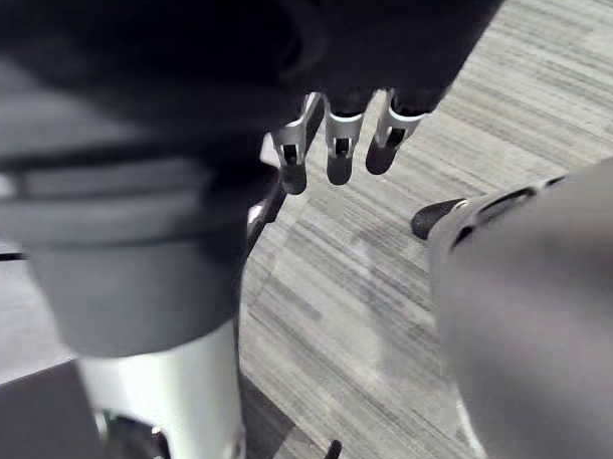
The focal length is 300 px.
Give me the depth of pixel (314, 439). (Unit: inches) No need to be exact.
27 inches
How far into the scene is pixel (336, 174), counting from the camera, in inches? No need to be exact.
8 inches
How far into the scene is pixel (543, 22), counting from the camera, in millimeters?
553 millimeters
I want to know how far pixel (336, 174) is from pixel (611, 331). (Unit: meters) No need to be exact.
0.14 meters
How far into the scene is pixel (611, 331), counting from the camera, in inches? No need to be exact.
4 inches
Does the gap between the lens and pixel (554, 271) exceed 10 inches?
no
